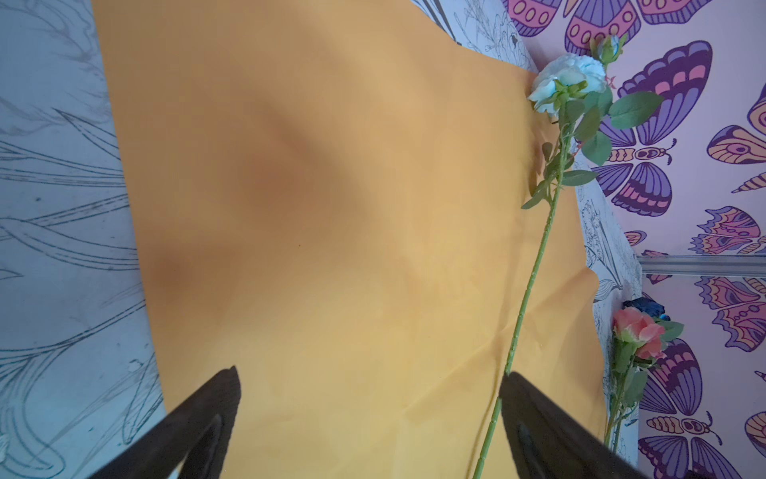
**After flipping this image so top swaps with bottom, is the green stem seen at [565, 138] on the right or left?**
right

**The green stem seen at [565, 138] would vanish from the frame earliest under a pan in which direction, right or left?**
left

